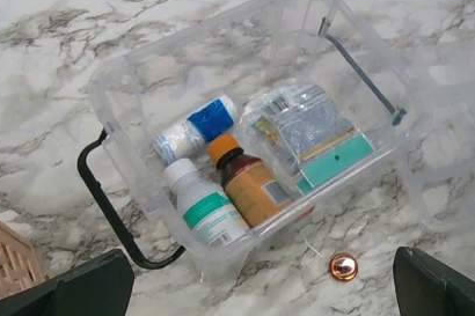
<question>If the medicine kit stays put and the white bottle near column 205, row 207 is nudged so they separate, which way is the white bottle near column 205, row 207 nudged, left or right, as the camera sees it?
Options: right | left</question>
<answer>left</answer>
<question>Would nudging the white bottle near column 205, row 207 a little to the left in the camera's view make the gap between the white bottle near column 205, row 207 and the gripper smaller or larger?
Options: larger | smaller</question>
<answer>larger</answer>
